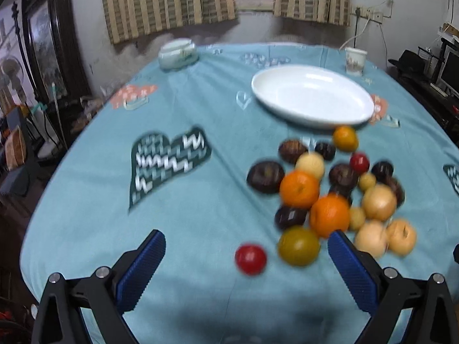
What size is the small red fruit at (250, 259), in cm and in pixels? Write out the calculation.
True size ≈ 2.9 cm
Edges: (234, 259), (267, 259)
Apparent size = 267 - 234 = 33 px
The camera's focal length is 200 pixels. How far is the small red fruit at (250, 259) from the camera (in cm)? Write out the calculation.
Distance = focal length · true size / apparent size = 200 · 2.9 / 33 = 17.6 cm
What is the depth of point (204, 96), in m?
0.402
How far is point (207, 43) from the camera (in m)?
1.052
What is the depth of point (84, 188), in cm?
24.7
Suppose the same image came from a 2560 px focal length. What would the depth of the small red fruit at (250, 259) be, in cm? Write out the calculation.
Distance = focal length · true size / apparent size = 2560 · 2.9 / 33 = 225.0 cm
